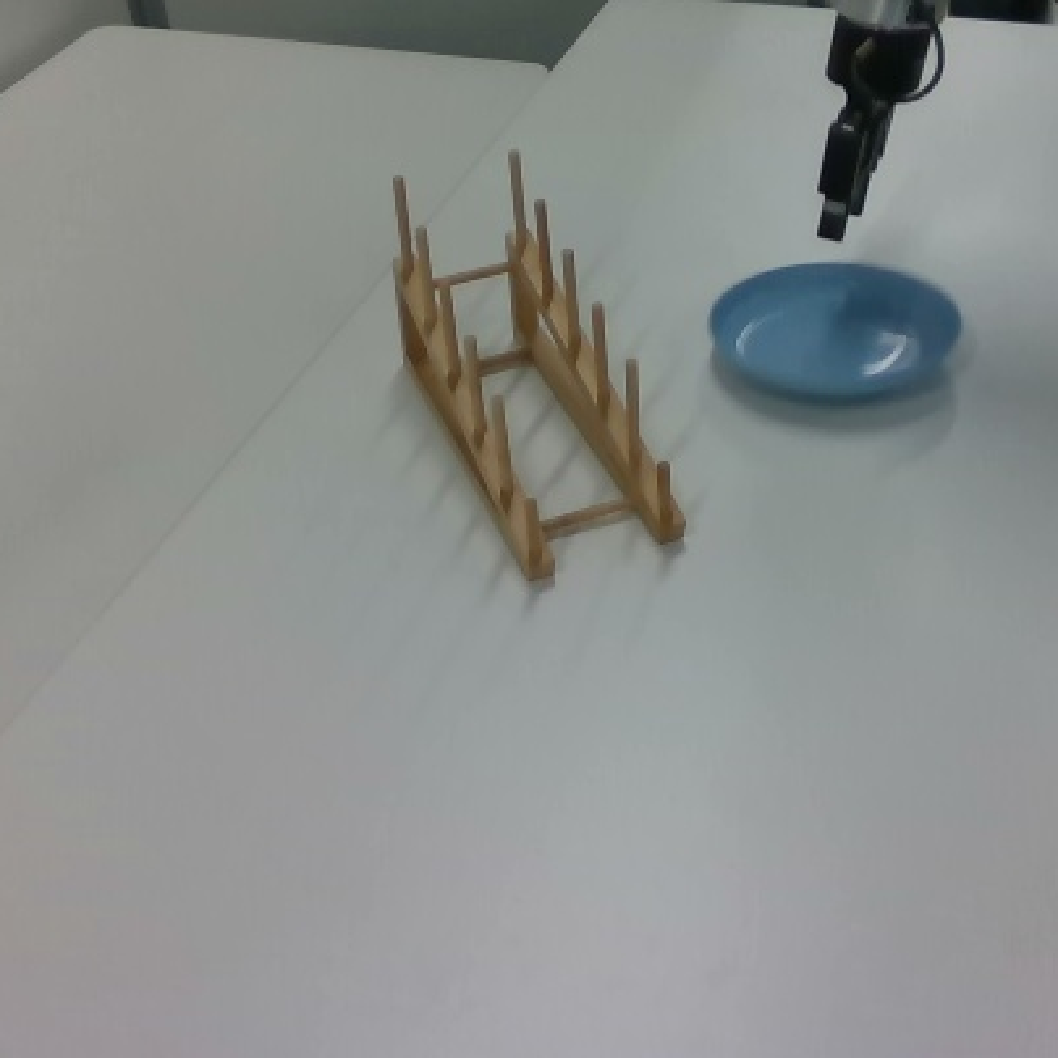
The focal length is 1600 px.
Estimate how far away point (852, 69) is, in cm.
124.3
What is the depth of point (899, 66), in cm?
123.4
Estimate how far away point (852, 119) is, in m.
1.251
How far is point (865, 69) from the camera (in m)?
1.237
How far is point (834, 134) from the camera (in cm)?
123.7
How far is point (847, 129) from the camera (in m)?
1.235
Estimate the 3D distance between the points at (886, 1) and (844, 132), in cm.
10.1
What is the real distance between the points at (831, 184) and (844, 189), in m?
0.012
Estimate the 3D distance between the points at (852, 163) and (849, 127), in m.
0.028
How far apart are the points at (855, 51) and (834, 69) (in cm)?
2.7
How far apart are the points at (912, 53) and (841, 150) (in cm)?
9.1
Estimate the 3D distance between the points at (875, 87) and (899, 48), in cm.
3.4
